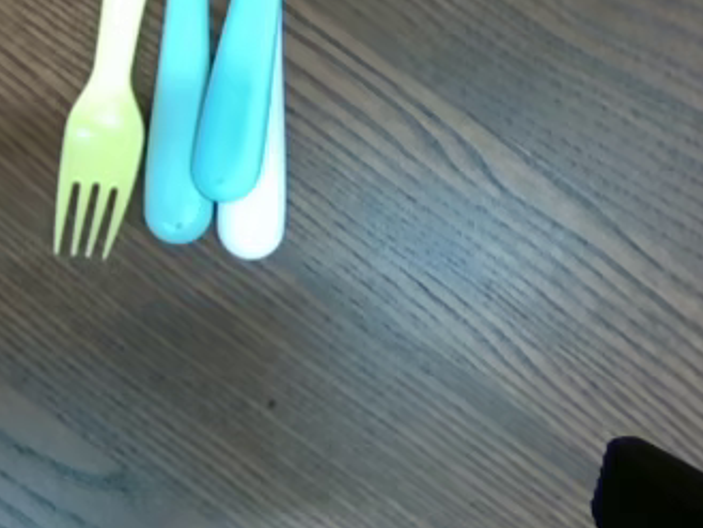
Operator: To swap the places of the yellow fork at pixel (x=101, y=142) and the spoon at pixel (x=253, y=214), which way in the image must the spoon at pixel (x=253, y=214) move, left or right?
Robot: left
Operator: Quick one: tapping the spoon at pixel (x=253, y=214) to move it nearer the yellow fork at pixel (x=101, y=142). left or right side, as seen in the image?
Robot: right
